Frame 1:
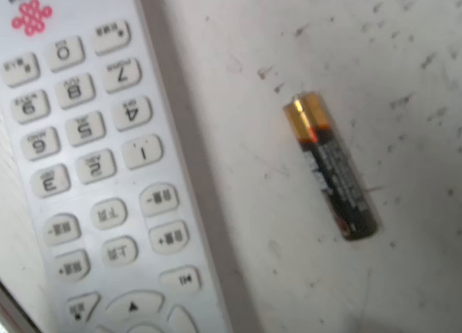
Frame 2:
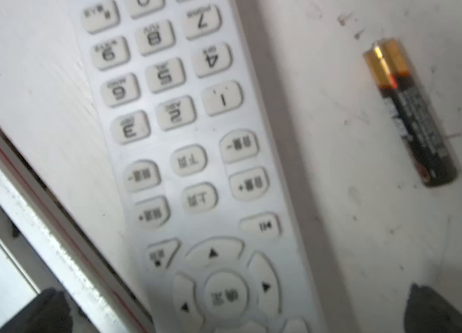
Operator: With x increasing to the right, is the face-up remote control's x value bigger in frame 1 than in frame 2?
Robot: no
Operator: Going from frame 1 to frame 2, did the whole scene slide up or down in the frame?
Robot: up
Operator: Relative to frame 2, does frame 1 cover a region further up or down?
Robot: up
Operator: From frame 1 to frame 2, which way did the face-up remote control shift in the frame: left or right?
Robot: right
